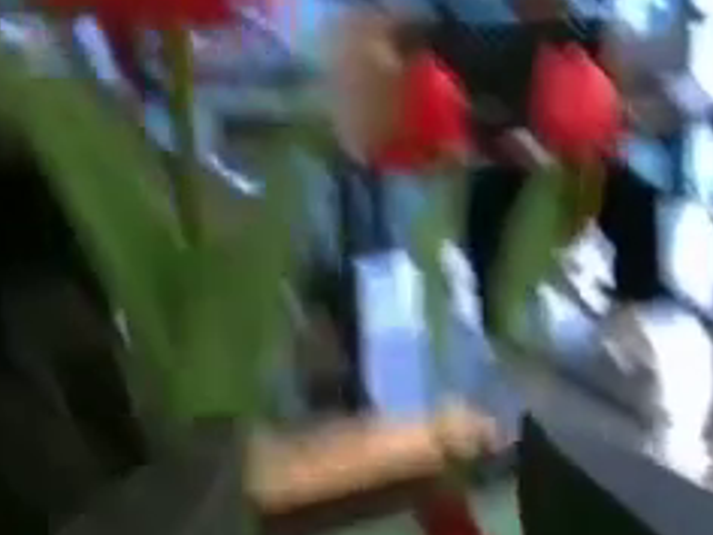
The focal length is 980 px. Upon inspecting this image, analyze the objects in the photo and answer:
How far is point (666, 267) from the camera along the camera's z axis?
119.75 inches

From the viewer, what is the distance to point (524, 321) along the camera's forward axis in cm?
46.8

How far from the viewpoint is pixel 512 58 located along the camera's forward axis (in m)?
2.340

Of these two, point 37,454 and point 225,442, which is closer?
point 225,442

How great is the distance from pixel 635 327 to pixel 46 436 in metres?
3.215

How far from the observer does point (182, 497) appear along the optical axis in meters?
0.079

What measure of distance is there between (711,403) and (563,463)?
287.5 centimetres

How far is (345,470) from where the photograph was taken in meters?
0.737

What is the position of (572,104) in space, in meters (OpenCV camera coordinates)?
(0.097, -0.073, 0.447)

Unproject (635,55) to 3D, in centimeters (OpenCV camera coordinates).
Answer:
(78.3, -59.5, 280.5)

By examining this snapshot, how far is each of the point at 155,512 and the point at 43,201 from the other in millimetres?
170

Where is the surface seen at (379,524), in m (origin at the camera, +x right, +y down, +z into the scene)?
(0.015, 0.178, 0.677)

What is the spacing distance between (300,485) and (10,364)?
0.522 meters

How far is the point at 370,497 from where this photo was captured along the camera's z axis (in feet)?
2.330

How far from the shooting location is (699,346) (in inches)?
124.70

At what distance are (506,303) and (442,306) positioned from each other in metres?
0.032

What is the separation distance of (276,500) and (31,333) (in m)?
0.499

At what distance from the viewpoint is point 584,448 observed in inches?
3.69

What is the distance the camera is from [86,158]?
16.1 cm
